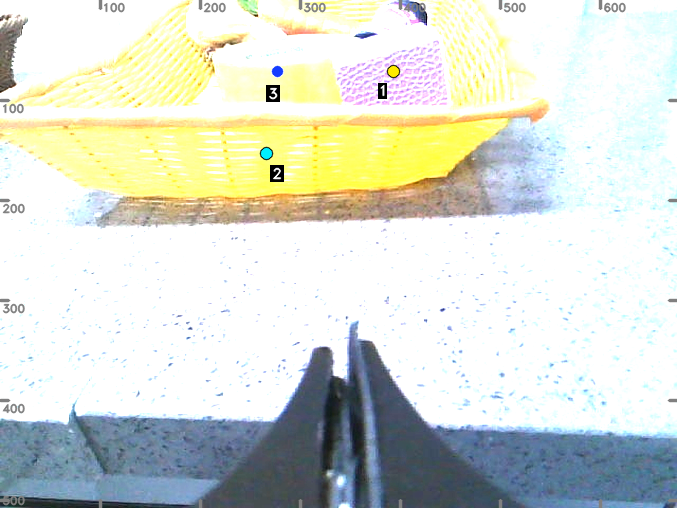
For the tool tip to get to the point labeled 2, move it four centimetres left, two centimetres up and eighteen centimetres forward.
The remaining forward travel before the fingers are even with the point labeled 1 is twenty centimetres.
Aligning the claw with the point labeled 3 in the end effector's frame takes four centimetres left and six centimetres up.
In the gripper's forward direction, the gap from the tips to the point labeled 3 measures twenty-six centimetres.
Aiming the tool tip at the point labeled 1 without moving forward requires three centimetres right and six centimetres up.
